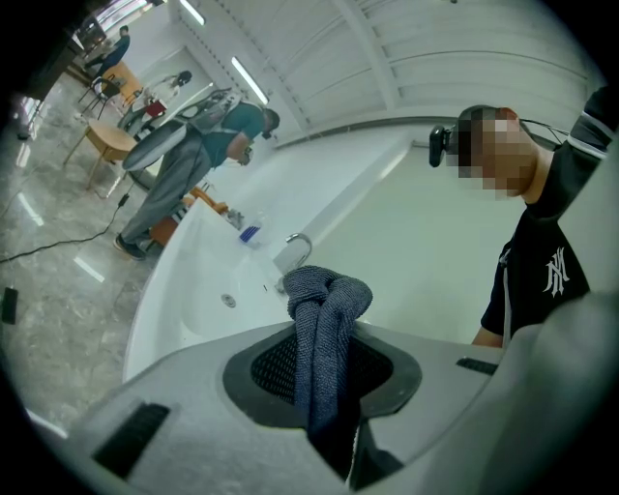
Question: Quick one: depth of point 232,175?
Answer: It's roughly 3.67 metres from the lens.

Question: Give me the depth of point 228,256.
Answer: Somewhere near 0.71 metres.

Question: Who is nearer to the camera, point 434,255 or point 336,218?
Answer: Point 434,255 sits closer.

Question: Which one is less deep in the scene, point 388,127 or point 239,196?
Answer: Point 388,127.

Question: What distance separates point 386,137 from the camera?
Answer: Close to 1.23 metres.

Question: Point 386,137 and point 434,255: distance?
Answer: Roughly 1.35 metres in a straight line.

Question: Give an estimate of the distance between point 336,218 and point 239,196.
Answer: Around 2.23 metres, point to point.

